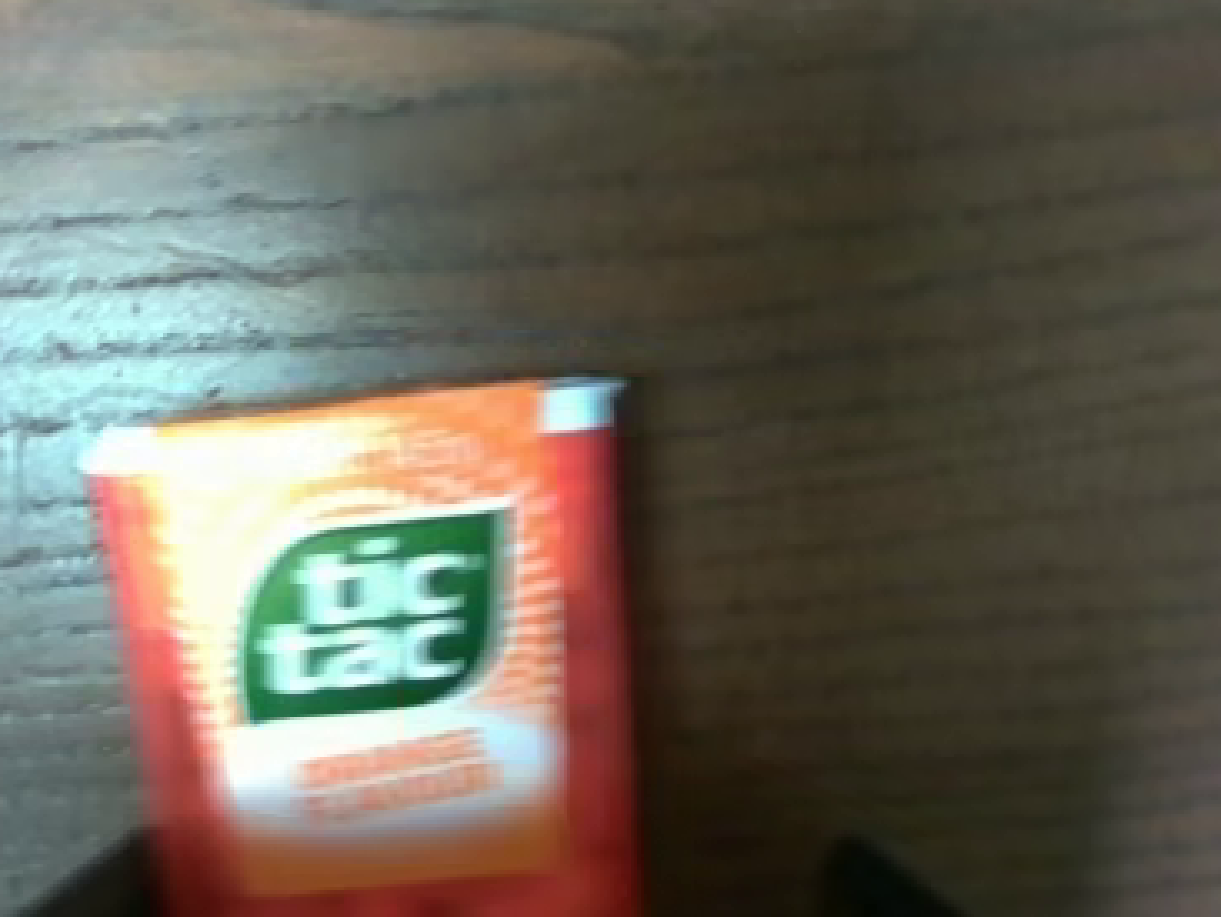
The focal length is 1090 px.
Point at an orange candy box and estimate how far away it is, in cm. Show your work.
Pixel: (371, 735)
Endpoints: (144, 761), (628, 739)
Size in pixels = sqrt((628 - 144)^2 + (761 - 739)^2) = 484 px
True size ≈ 3.7 cm
Distance = focal length * true size / size in pixels = 1090 * 3.7 / 484 = 8.3 cm
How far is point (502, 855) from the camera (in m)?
0.08
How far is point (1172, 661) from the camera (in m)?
0.10
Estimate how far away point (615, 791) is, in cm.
8.3
